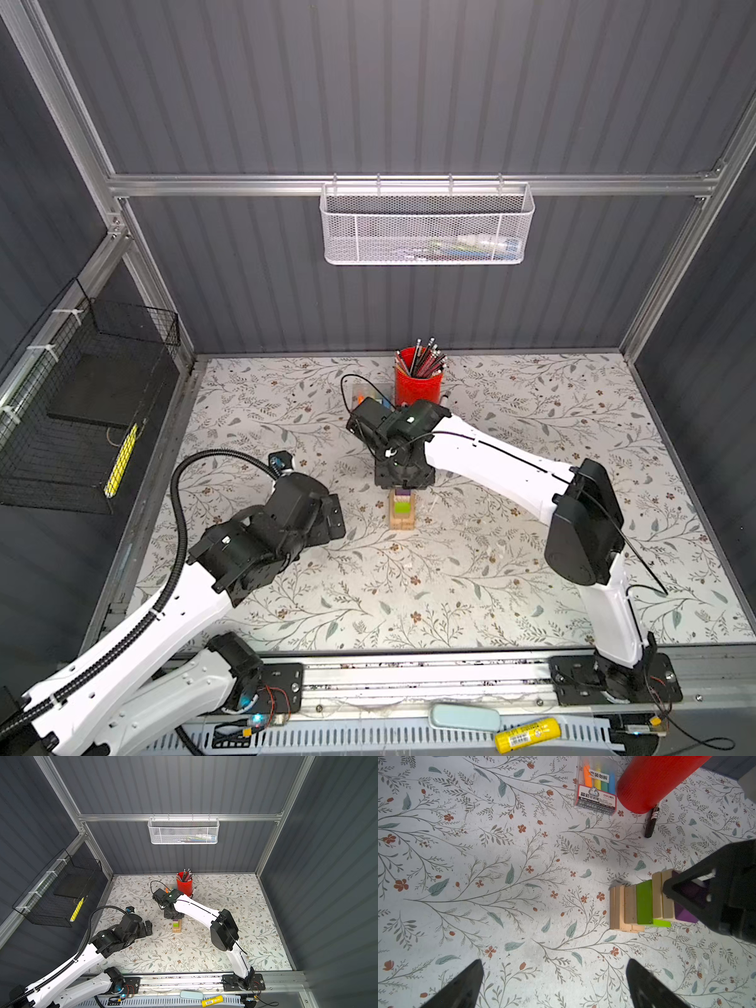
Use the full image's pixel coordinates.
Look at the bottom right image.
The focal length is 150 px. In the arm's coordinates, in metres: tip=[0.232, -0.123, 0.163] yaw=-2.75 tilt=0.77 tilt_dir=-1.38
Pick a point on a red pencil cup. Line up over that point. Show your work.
Red pencil cup: at (649, 783)
Going straight down, the gripper lands at: (534, 945)
Gap right in the image ≈ 0.212 m
Gap up in the image ≈ 0.286 m
Image right, in the arm's axes = (cos(yaw), sin(yaw)) = (cos(-2.75), sin(-2.75)) = (-0.924, -0.382)
Image up, in the arm's axes = (-sin(yaw), cos(yaw)) = (0.382, -0.924)
Move = gap right · image right + gap up · image up = 0.212 · (-0.924, -0.382) + 0.286 · (0.382, -0.924) = (-0.087, -0.345) m
Goal = tip + move = (0.232, -0.123) + (-0.087, -0.345) = (0.145, -0.468) m
Distance to move = √((-0.087)² + (-0.345)²) = 0.356 m
Lined up before moving (within 0.02 m)? 0.356 ≥ 0.02, so no
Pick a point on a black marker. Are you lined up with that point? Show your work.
Black marker: at (651, 823)
Going straight down, the gripper lands at: (534, 945)
Gap right in the image ≈ 0.261 m
Gap up in the image ≈ 0.247 m
Image right, in the arm's axes = (cos(yaw), sin(yaw)) = (cos(-2.75), sin(-2.75)) = (-0.924, -0.382)
Image up, in the arm's axes = (-sin(yaw), cos(yaw)) = (0.382, -0.924)
Move = gap right · image right + gap up · image up = 0.261 · (-0.924, -0.382) + 0.247 · (0.382, -0.924) = (-0.147, -0.328) m
Goal = tip + move = (0.232, -0.123) + (-0.147, -0.328) = (0.085, -0.451) m
Distance to move = √((-0.147)² + (-0.328)²) = 0.359 m
Lined up (within 0.02 m)? 0.359 ≥ 0.02, so no
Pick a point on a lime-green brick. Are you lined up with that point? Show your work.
Lime-green brick: at (645, 903)
Going straight down, the gripper lands at: (534, 945)
Gap right in the image ≈ 0.154 m
Gap up in the image ≈ 0.058 m
Image right, in the arm's axes = (cos(yaw), sin(yaw)) = (cos(-2.75), sin(-2.75)) = (-0.924, -0.382)
Image up, in the arm's axes = (-sin(yaw), cos(yaw)) = (0.382, -0.924)
Move = gap right · image right + gap up · image up = 0.154 · (-0.924, -0.382) + 0.058 · (0.382, -0.924) = (-0.120, -0.112) m
Goal = tip + move = (0.232, -0.123) + (-0.120, -0.112) = (0.112, -0.235) m
Distance to move = √((-0.120)² + (-0.112)²) = 0.164 m
Lined up (within 0.02 m)? 0.164 ≥ 0.02, so no
